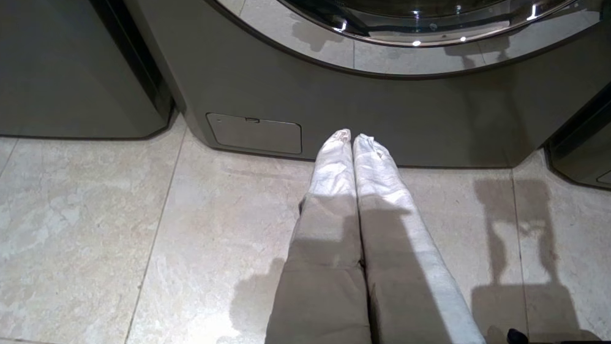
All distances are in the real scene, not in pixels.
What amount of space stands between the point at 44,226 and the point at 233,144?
0.375 m

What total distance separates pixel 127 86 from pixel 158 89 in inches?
3.19

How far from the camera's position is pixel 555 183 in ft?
2.532

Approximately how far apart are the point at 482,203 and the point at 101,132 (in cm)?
73.4

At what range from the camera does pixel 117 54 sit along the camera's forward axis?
607 millimetres

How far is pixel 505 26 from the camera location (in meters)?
0.433

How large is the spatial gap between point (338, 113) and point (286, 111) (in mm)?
80

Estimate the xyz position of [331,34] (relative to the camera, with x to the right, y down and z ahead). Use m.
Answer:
(0.030, -0.156, 0.457)

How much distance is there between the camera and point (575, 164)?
719 mm

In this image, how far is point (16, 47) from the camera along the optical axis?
562 mm

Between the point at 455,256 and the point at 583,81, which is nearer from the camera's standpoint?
the point at 583,81

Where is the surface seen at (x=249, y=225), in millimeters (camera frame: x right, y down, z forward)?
(-103, 98, 743)

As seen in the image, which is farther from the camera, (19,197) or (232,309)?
(19,197)

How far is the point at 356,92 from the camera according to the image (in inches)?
22.44

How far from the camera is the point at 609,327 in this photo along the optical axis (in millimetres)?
658

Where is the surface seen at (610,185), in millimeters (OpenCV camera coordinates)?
(571, 25, 736)

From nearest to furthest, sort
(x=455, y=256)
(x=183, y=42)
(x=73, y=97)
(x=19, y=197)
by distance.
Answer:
(x=183, y=42), (x=73, y=97), (x=455, y=256), (x=19, y=197)

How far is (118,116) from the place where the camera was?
0.718 m

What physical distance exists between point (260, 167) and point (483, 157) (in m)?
0.420

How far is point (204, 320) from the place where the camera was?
26.59 inches

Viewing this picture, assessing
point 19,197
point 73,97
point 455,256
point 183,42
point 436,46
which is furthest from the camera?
point 19,197

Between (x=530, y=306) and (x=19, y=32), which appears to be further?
(x=530, y=306)

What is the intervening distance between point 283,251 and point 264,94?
0.289m
